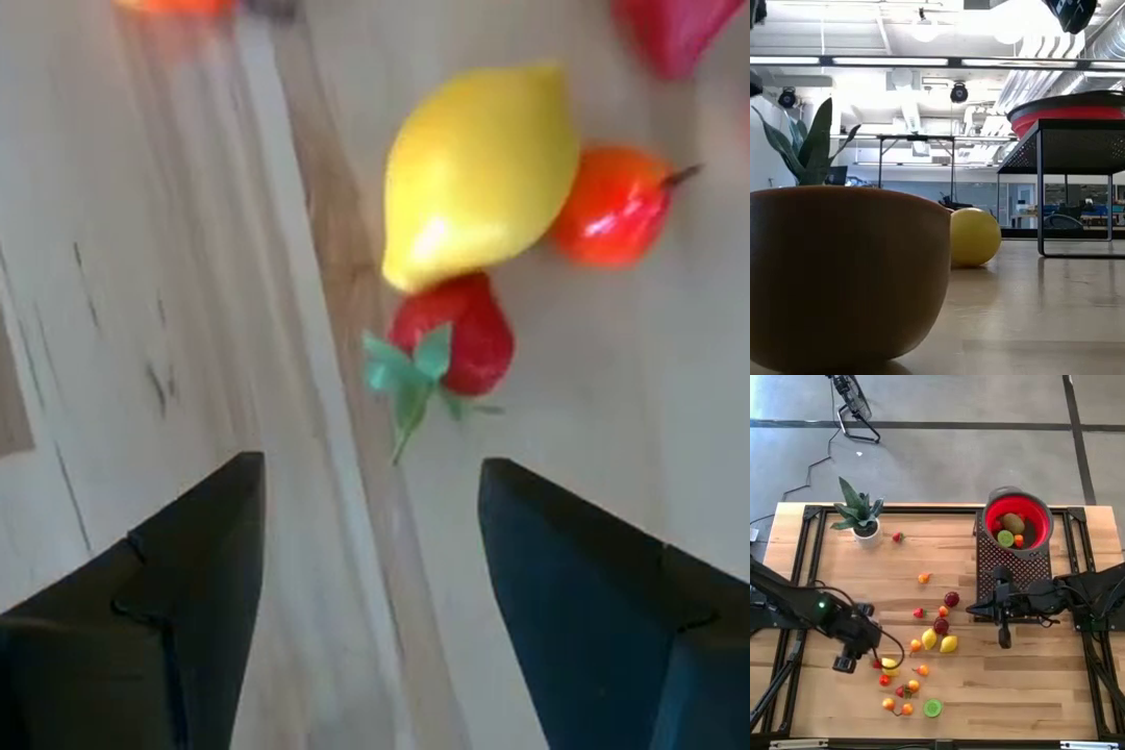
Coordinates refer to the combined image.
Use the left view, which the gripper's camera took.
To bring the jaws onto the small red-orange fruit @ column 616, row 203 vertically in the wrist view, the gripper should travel 4.0 centimeters up.
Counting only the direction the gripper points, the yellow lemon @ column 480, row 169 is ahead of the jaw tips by 6.1 centimeters.
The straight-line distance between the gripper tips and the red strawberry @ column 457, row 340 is 6.9 centimeters.
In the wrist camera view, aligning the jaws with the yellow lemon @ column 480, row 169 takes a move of 2.7 centimeters to the right and 4.8 centimeters up.
